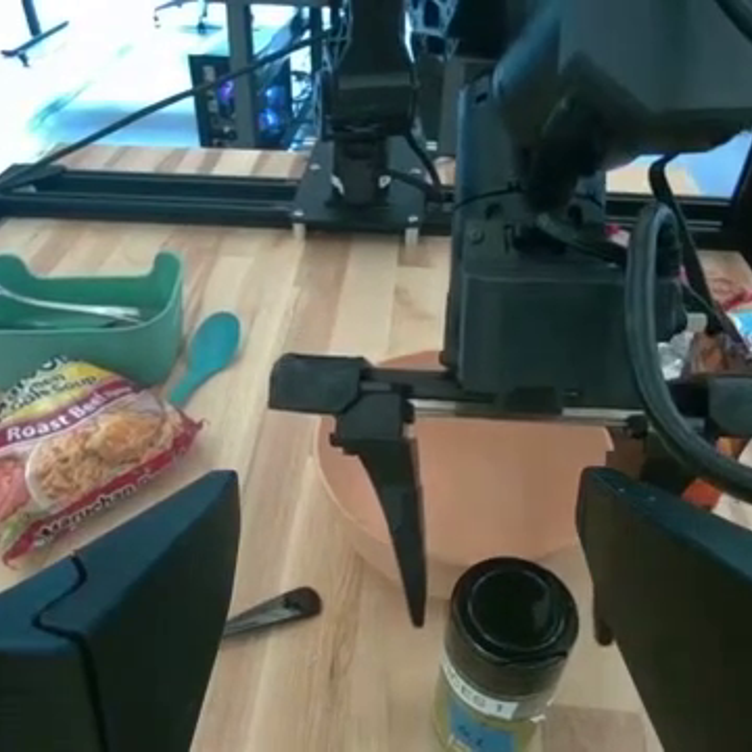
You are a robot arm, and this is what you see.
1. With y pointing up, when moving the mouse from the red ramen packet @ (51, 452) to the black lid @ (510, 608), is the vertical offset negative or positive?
negative
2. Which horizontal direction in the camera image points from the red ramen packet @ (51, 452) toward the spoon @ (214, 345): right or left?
right
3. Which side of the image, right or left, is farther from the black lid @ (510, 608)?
left
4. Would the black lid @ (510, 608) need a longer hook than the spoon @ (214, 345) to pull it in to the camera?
no
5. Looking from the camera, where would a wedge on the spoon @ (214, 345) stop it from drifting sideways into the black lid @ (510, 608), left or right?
right
